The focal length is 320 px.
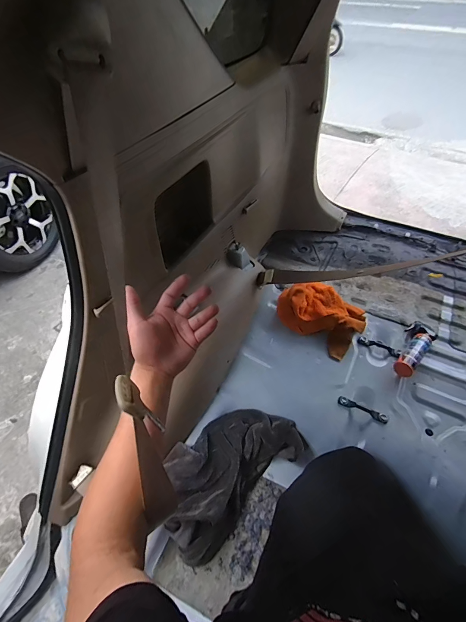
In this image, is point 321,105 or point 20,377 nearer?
point 321,105

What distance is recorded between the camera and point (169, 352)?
458 millimetres

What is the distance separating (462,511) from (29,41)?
1084 mm

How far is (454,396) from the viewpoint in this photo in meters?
0.84

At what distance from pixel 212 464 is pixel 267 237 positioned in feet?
2.60

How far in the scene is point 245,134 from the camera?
2.592ft

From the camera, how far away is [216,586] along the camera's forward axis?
69.1 cm

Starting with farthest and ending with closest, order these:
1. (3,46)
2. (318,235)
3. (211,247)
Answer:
1. (318,235)
2. (211,247)
3. (3,46)

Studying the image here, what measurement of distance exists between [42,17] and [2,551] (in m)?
1.66

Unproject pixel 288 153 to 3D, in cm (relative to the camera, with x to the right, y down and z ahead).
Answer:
(18.0, -51.5, 105.7)

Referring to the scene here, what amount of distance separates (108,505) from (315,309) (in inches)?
29.37

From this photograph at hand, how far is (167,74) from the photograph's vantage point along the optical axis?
52.3 cm

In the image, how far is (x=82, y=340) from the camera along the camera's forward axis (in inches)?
23.08

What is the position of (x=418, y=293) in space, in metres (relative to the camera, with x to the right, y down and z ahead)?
(0.605, -0.057, 1.053)

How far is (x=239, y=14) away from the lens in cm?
85.2

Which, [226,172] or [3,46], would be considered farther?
[226,172]

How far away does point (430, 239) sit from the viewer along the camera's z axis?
47.73 inches

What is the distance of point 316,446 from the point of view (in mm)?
809

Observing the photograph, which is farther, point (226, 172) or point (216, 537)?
point (226, 172)

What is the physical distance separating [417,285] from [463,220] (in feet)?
5.60

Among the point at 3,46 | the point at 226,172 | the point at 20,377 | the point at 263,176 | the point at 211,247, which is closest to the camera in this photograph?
the point at 3,46

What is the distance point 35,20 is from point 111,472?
1.562 feet

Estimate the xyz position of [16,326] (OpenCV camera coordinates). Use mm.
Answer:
(-1243, 90, 1854)
